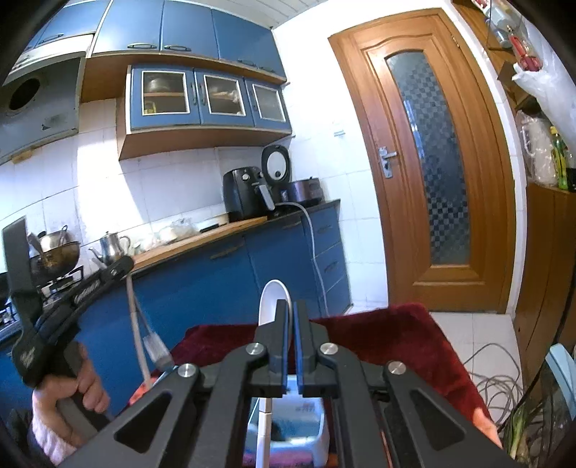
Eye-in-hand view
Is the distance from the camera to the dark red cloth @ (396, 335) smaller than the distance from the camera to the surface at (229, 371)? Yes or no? no
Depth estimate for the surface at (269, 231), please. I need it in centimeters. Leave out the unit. 95.7
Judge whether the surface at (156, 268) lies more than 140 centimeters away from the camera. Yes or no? no
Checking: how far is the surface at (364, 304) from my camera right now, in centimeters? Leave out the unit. 151.7
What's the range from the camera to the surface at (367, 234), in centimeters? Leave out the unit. 134.8
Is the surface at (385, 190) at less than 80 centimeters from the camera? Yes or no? no
